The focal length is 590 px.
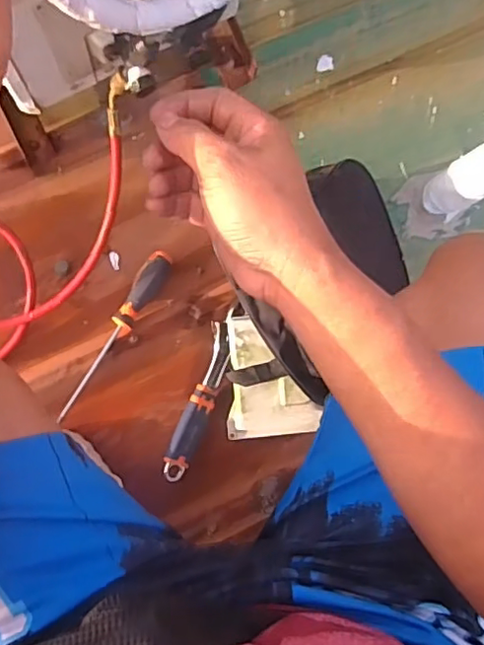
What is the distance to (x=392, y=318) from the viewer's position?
1.138ft

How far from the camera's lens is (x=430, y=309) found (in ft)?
1.789

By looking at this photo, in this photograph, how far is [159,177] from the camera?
39.9 cm

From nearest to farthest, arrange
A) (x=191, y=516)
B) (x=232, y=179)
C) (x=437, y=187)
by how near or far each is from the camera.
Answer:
(x=232, y=179)
(x=191, y=516)
(x=437, y=187)

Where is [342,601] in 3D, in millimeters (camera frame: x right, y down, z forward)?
(73, 205, 414)

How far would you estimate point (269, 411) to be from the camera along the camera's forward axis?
726 millimetres

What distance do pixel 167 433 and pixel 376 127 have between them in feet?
1.671

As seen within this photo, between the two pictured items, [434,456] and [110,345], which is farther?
[110,345]

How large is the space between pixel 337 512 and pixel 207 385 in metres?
0.316

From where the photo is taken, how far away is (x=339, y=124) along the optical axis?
866 mm

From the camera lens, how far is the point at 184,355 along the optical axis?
30.65 inches

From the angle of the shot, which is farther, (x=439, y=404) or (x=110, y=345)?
(x=110, y=345)

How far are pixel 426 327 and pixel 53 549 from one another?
363mm

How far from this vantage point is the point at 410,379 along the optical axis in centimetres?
34.9

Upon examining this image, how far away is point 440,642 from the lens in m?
0.423

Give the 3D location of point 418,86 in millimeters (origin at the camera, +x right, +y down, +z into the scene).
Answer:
(239, -317, 892)

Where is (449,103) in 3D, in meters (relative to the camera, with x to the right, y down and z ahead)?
(0.285, -0.296, 0.899)

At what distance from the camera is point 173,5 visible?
1.560 feet

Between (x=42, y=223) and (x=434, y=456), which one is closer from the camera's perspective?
(x=434, y=456)

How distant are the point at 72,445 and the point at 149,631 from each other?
0.153 metres

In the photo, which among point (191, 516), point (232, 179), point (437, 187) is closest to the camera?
point (232, 179)

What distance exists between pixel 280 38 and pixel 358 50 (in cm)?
10.7

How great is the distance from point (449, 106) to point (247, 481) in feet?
1.944
